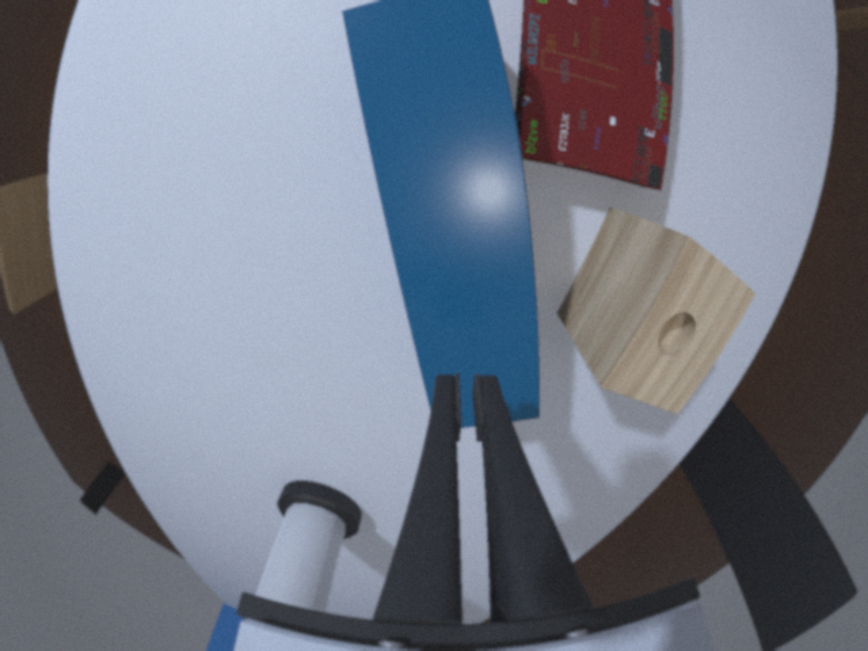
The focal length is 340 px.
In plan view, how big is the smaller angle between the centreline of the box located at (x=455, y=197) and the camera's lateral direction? 80 deg.
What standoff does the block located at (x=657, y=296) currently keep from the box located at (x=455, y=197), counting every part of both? 2.3 cm.
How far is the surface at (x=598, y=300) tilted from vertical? 0 deg.
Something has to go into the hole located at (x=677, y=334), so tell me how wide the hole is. 2.1 cm.
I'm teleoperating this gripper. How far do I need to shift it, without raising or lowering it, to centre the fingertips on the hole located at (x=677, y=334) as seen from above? 9.2 cm.
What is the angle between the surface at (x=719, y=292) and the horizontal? 0 deg.
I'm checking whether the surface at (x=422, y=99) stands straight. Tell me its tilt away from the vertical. 90 deg.
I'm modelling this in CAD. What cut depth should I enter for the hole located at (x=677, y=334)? 1.0 cm.
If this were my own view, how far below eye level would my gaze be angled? 63 deg.
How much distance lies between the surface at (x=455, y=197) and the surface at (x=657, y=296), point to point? 8.8 cm.
